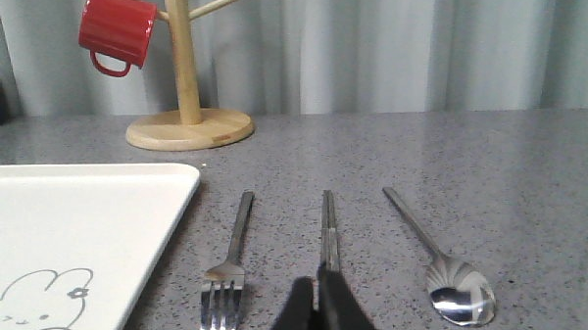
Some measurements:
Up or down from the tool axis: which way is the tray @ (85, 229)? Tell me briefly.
You'd move down.
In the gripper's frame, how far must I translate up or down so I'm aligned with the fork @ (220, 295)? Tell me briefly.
It's 8.1 cm down in the gripper's frame.
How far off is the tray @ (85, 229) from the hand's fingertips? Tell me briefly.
Distance from the fingertips to the tray @ (85, 229): 29.6 cm.
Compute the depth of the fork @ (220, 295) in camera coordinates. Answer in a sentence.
The z-distance from the camera to the fork @ (220, 295) is 26.3 cm.
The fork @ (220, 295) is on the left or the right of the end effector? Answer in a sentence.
From the hand's current position, the fork @ (220, 295) is to the left.
